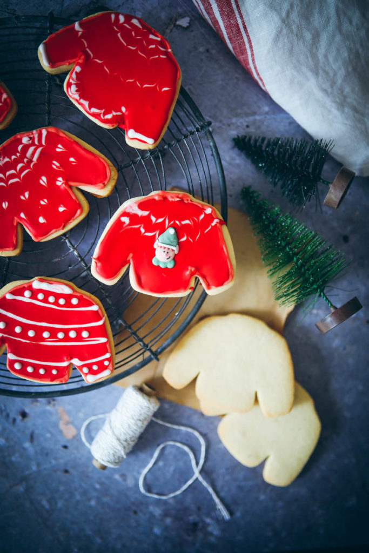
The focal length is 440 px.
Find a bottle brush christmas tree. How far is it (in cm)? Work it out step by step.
Position in the image: (296, 258)
Endpoints: (243, 188), (342, 321)
Apparent size = √((342 − 243)² + (321 − 188)²) = 166 px
Real size ≈ 10.1 cm
Depth = focal length × real size ÷ apparent size = 440 × 10.1 ÷ 166 = 26.8 cm
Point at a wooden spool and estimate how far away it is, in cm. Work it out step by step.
Position in the image: (148, 393)
Endpoints: (96, 467), (150, 386)
Apparent size = √((150 − 96)² + (467 − 386)²) = 97 px
Real size ≈ 6.8 cm
Depth = focal length × real size ÷ apparent size = 440 × 6.8 ÷ 97 = 30.8 cm
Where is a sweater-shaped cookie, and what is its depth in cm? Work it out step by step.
Position in the image: (166, 246)
Endpoints: (99, 242), (233, 250)
Apparent size = √((233 − 99)² + (250 − 242)²) = 134 px
Real size ≈ 7.9 cm
Depth = focal length × real size ÷ apparent size = 440 × 7.9 ÷ 134 = 25.9 cm
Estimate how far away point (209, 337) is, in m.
0.304
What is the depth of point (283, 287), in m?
0.277
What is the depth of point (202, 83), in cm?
31.0
